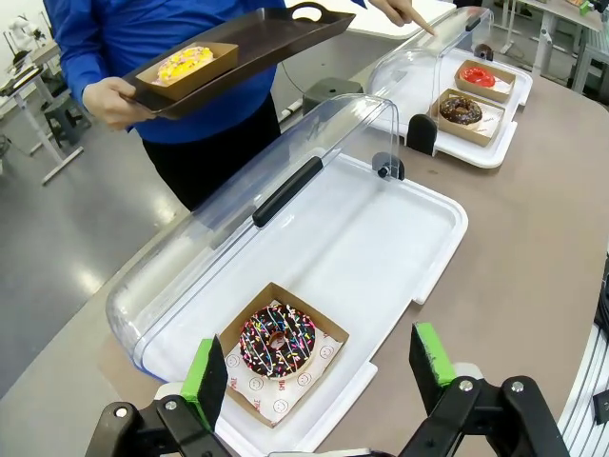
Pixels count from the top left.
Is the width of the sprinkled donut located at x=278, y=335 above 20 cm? No
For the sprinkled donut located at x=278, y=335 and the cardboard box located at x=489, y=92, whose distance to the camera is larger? The cardboard box
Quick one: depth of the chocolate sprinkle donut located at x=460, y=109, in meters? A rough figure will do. 0.62 m
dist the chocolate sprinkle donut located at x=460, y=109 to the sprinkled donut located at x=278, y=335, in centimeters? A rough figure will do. 56 cm
